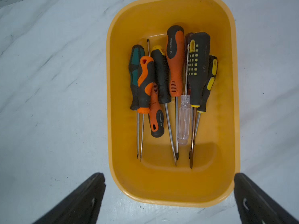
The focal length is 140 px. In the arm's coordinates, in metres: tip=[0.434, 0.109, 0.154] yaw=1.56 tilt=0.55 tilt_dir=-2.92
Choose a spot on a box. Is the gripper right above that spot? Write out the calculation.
Box: at (171, 193)
Where the gripper would land: (180, 143)
Error right in the image ≈ -0.010 m
Error up in the image ≈ -0.054 m
Image right, in the arm's axes = (cos(yaw), sin(yaw)) = (cos(1.56), sin(1.56)) = (0.011, 1.000)
Image up, in the arm's axes = (-sin(yaw), cos(yaw)) = (-1.000, 0.011)
Move = error right · image right + error up · image up = -0.010 · (0.011, 1.000) + (-0.054) · (-1.000, 0.011) = (0.054, -0.011) m
New position = tip + move = (0.434, 0.109) + (0.054, -0.011) = (0.488, 0.098) m
Length of the move = √(0.054² + (-0.011)²) = 0.055 m
Lined up (within 0.02 m)? 0.055 ≥ 0.02, so no
